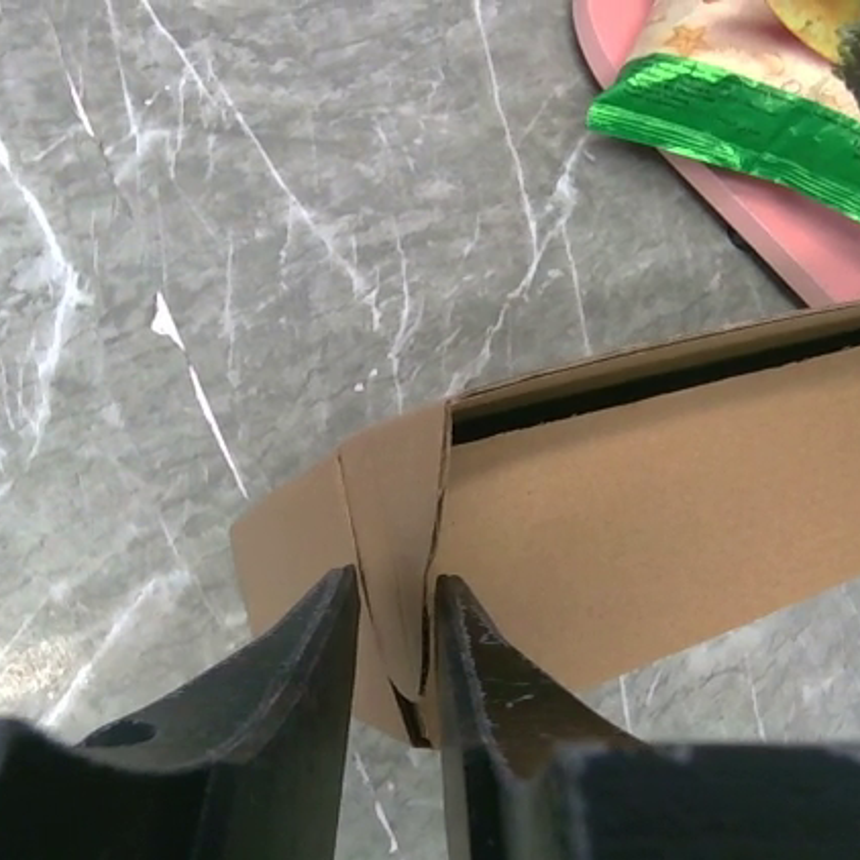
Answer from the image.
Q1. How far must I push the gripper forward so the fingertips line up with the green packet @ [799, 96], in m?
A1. 0.324 m

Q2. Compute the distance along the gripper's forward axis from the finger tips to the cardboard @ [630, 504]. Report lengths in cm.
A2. 3.3 cm

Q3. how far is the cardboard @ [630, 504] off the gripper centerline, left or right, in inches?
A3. Right: 2.0 in

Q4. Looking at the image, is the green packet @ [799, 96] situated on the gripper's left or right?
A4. Right

